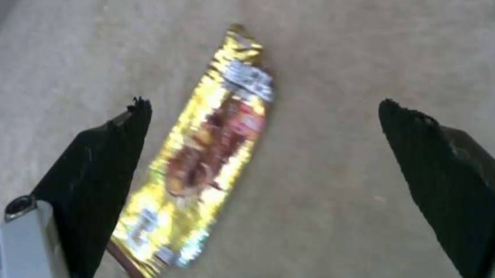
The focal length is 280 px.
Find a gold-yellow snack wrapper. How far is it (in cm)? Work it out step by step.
Position in the image: (203, 150)
Opposite edges: (165, 140), (234, 181)
Size in the image = √((234 − 165)² + (181 − 140)²) = 80 px
Real size ≈ 7.6 cm
Depth = focal length × real size / size in the image = 280 × 7.6 / 80 = 26.6 cm
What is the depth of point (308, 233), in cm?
23.5
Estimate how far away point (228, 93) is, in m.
0.259
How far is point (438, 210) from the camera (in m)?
0.090
